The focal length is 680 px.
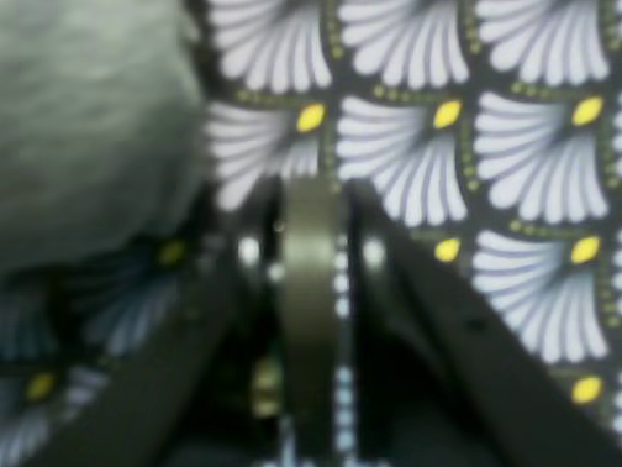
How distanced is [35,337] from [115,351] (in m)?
0.017

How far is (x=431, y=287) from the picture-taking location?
0.088 metres

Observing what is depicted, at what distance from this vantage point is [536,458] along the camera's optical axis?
0.198 feet

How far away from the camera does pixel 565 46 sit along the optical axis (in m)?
0.135

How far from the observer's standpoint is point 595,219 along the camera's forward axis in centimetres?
13.3

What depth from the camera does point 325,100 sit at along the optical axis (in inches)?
5.44

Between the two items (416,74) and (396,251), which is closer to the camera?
(396,251)

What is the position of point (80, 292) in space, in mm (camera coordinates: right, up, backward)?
(-48, -13, -143)

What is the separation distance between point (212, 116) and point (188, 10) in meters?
0.022

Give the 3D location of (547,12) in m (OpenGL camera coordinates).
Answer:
(0.047, 0.044, -0.136)

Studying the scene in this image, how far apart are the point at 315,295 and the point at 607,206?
0.071 metres

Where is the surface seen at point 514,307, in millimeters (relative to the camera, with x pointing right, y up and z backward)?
(40, -15, -132)

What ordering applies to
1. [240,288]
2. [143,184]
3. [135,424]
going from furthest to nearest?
[143,184]
[240,288]
[135,424]

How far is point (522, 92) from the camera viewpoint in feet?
0.445

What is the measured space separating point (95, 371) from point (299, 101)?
0.070 meters

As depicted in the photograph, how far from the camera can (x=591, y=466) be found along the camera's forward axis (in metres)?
0.060

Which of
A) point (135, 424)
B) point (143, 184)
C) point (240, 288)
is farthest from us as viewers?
point (143, 184)

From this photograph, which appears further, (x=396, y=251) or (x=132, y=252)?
(x=132, y=252)

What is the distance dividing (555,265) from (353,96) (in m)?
0.053

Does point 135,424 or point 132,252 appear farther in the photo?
point 132,252

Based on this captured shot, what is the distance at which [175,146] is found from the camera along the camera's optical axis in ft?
0.398

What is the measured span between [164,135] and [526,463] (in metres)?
0.083

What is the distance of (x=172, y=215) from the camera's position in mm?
136
